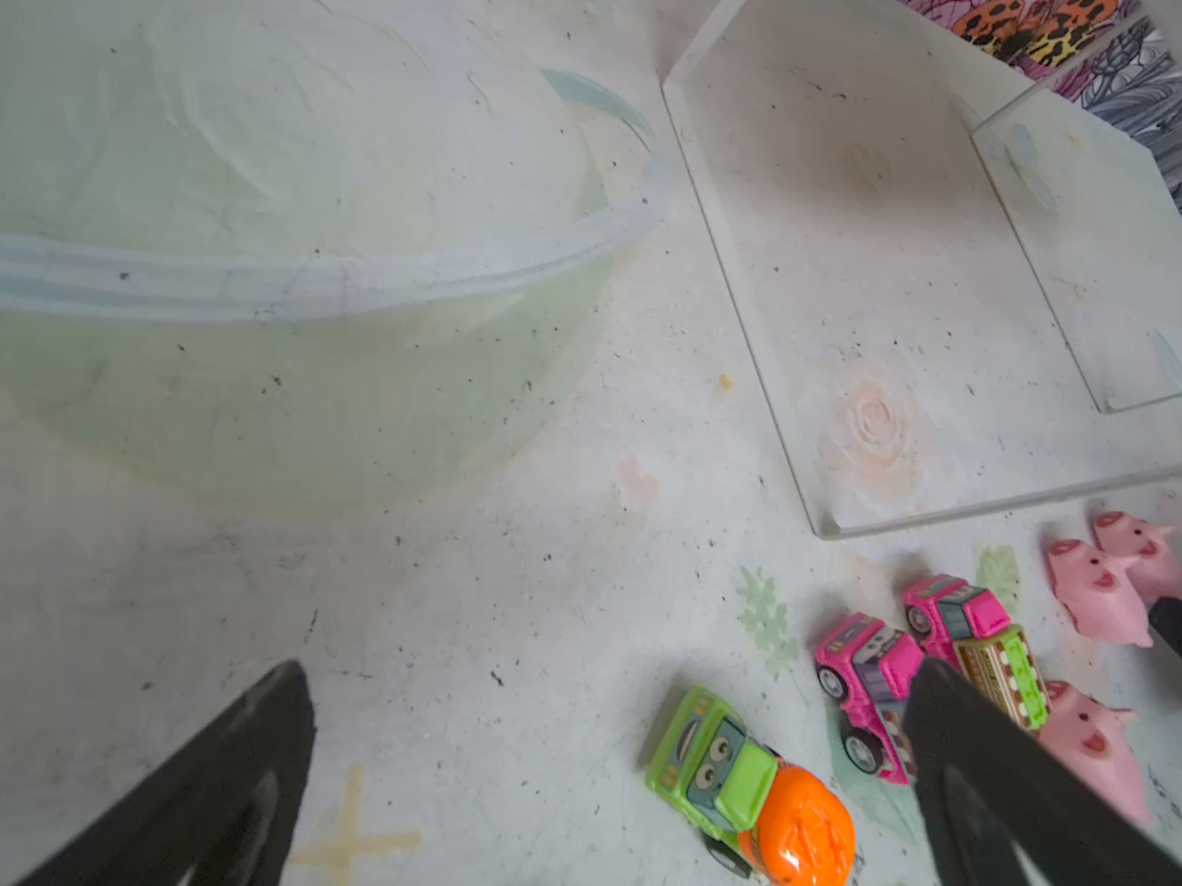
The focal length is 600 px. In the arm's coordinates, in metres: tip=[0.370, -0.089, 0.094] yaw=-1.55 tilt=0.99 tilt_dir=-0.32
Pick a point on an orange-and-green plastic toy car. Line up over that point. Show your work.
Orange-and-green plastic toy car: at (774, 824)
Where the gripper would land: (465, 689)
Error right in the image ≈ 0.074 m
Error up in the image ≈ -0.030 m
Image right, in the arm's axes = (cos(yaw), sin(yaw)) = (cos(-1.55), sin(-1.55)) = (0.021, -1.000)
Image up, in the arm's axes = (-sin(yaw), cos(yaw)) = (1.000, 0.021)
Move = error right × image right + error up × image up = 0.074 × (0.021, -1.000) + (-0.030) × (1.000, 0.021) = (-0.028, -0.075) m
Target = tip + move = (0.370, -0.089) + (-0.028, -0.075) = (0.342, -0.164) m
Length of the move = √((-0.028)² + (-0.075)²) = 0.080 m
Lined up already (within 0.02 m)? 0.080 ≥ 0.02, so no
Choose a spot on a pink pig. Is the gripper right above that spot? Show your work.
Pink pig: at (1090, 575)
Where the gripper would land: (465, 689)
Error right in the image ≈ 0.298 m
Error up in the image ≈ 0.039 m
Image right, in the arm's axes = (cos(yaw), sin(yaw)) = (cos(-1.55), sin(-1.55)) = (0.021, -1.000)
Image up, in the arm's axes = (-sin(yaw), cos(yaw)) = (1.000, 0.021)
Move = error right × image right + error up × image up = 0.298 × (0.021, -1.000) + 0.039 × (1.000, 0.021) = (0.045, -0.297) m
Target = tip + move = (0.370, -0.089) + (0.045, -0.297) = (0.415, -0.386) m
Length of the move = √(0.045² + (-0.297)²) = 0.300 m
Lined up (within 0.02 m)? 0.300 ≥ 0.02, so no
